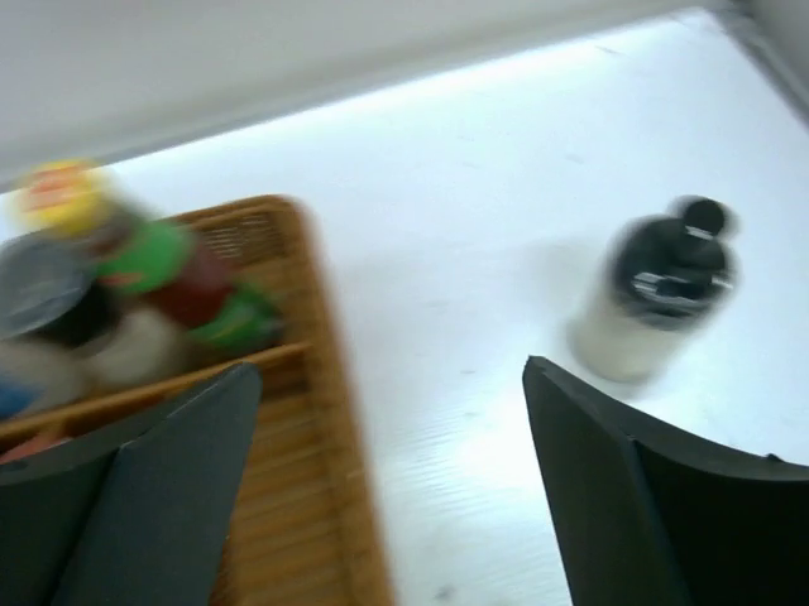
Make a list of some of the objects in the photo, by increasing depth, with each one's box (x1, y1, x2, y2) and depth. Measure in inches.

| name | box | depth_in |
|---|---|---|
| black lidded jar | [571, 197, 736, 383] | 9.2 |
| black lidded jar | [0, 235, 120, 350] | 9.7 |
| brown wooden tray | [0, 196, 393, 606] | 12.0 |

